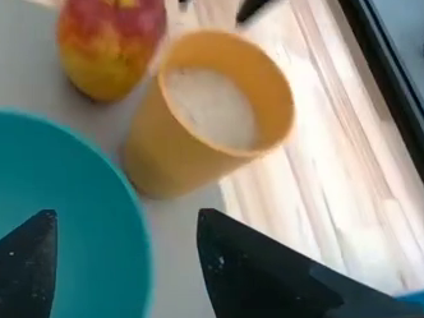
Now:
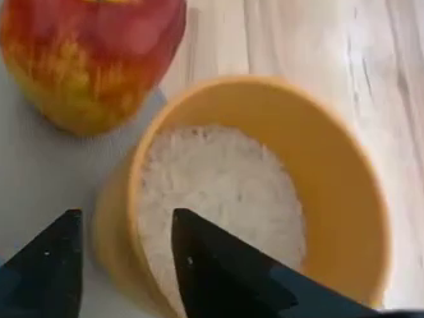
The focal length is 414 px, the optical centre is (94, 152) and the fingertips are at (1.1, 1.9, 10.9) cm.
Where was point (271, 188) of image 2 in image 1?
[231, 97]
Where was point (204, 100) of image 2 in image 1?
[188, 46]
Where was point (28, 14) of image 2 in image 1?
[80, 18]
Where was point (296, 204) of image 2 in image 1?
[247, 104]
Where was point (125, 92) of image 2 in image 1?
[139, 57]
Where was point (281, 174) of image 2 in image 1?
[238, 89]
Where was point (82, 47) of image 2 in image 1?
[115, 31]
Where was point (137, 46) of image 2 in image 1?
[145, 27]
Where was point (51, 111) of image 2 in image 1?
[90, 83]
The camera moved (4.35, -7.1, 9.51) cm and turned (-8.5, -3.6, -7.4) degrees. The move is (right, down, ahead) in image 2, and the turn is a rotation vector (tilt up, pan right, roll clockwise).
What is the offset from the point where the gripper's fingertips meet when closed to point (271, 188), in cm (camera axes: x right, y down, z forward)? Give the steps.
Match in image 1: (231, 97)
Lens distortion: small
Without the rotation = (231, 97) rotated by (8.5, 3.6, 7.4) degrees = (275, 52)
Shift in y = 52 - 188 = -136 px
Pixels from centre = 52 - 152 = -100 px
Depth = (focal length × move down - pixels from centre × move ahead) / shift = (414 × (-7.1) - (-100) × 9.51) / (-136) = (-2939.4 - (-951)) / (-136) = -1988.4 / (-136) = 14.6 cm
Right of the camera = (x - centre x) × depth / focal length = (271 - 94) × 14.6 / 414 = 6.2 cm
Down from the camera = (y - centre y) × depth / focal length = (188 - 152) × 14.6 / 414 = 1.3 cm
Offset = (right, down, depth) - fingertips = (6.2, 1.3, 14.6) - (1.1, 1.9, 10.9) = (5.1, -0.6, 3.7) cm
Between the fingers? no
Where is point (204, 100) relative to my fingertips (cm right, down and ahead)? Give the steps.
Match in image 1: (188, 46)
Lens distortion: small
Without the rotation = (188, 46) rotated by (8.5, 3.6, 7.4) degrees = (239, -9)
Shift in y = -9 - 100 = -109 px
Pixels from centre = -9 - 152 = -161 px
Depth = (focal length × move down - pixels from centre × move ahead) / shift = (414 × (-7.1) - (-161) × 9.51) / (-109) = (-2939.4 - (-1531.11)) / (-109) = -1408.29 / (-109) = 12.9 cm
Right of the camera = (x - centre x) × depth / focal length = (204 - 94) × 12.9 / 414 = 3.4 cm
Down from the camera = (y - centre y) × depth / focal length = (100 - 152) × 12.9 / 414 = -1.6 cm
Offset = (right, down, depth) - fingertips = (3.4, -1.6, 12.9) - (1.1, 1.9, 10.9) = (2.3, -3.5, 2.0) cm
Between the fingers? no
